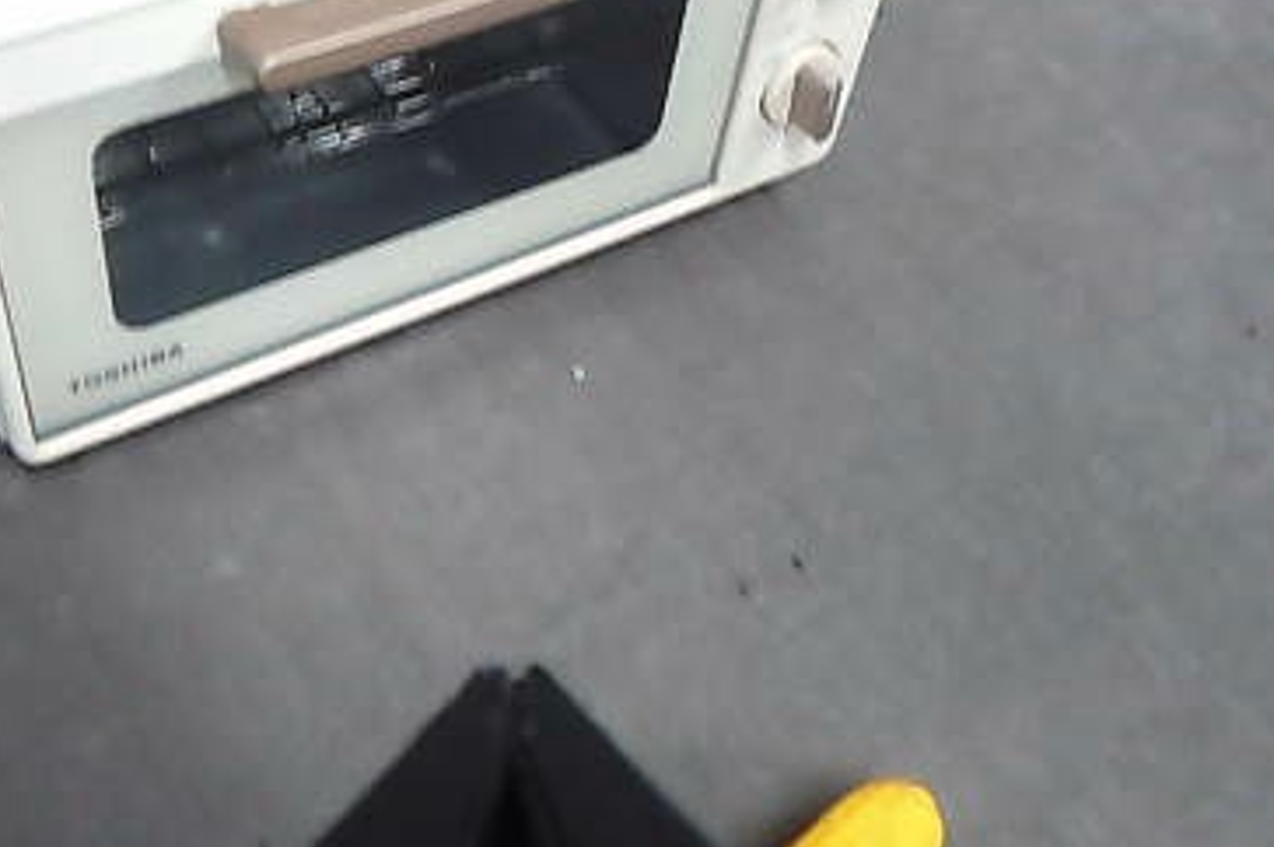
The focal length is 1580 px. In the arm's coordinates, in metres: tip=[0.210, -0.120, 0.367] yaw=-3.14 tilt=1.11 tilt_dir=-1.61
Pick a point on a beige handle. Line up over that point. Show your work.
Beige handle: pixel (323, 33)
Going straight down, the gripper lands: below the image
Offset right in the image ≈ -0.041 m
Offset up in the image ≈ 0.319 m
Image right, in the arm's axes = (cos(yaw), sin(yaw)) = (cos(-3.14), sin(-3.14)) = (-1.000, -0.002)
Image up, in the arm's axes = (-sin(yaw), cos(yaw)) = (0.002, -1.000)
Move = offset right * image right + offset up * image up = -0.041 * (-1.000, -0.002) + 0.319 * (0.002, -1.000) = (0.042, -0.319) m
New position = tip + move = (0.210, -0.120) + (0.042, -0.319) = (0.252, -0.439) m
Distance to move = sqrt(0.042^2 + (-0.319)^2) = 0.322 m
Already lined up (within 0.02 m)? 0.322 >= 0.02, so no
